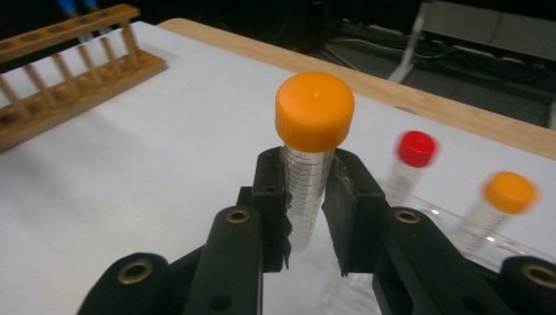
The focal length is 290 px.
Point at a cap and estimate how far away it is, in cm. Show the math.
Pixel: (417, 143)
Opposite edges: (400, 140), (431, 156)
Apparent span = √((431 − 400)² + (156 − 140)²) = 35 px
Real span ≈ 1.8 cm
Distance from the camera = focal length × real span ÷ apparent span = 290 × 1.8 ÷ 35 = 14.9 cm
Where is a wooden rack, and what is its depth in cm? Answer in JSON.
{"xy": [37, 112], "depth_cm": 35.0}
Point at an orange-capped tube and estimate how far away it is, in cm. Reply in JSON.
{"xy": [315, 101], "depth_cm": 5.9}
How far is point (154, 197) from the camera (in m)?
0.282
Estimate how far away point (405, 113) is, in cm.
37.8
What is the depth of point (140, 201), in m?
0.279
